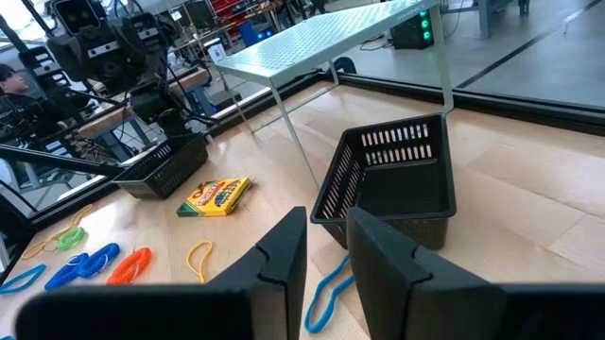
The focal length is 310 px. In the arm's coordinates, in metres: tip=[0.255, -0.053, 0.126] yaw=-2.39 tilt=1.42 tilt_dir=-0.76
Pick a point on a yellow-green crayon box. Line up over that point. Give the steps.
Yellow-green crayon box: pixel (213, 199)
Where the gripper would land: below the image
Error right in the image ≈ -0.200 m
Error up in the image ≈ 0.276 m
Image right, in the arm's axes = (cos(yaw), sin(yaw)) = (cos(-2.39), sin(-2.39)) = (-0.731, -0.683)
Image up, in the arm's axes = (-sin(yaw), cos(yaw)) = (0.683, -0.731)
Move = error right × image right + error up × image up = -0.200 × (-0.731, -0.683) + 0.276 × (0.683, -0.731) = (0.335, -0.065) m
Goal = tip + move = (0.255, -0.053) + (0.335, -0.065) = (0.590, -0.118) m
Distance to move = √(0.335² + (-0.065)²) = 0.341 m
Lined up before the move (within 0.02 m)? 0.341 ≥ 0.02, so no
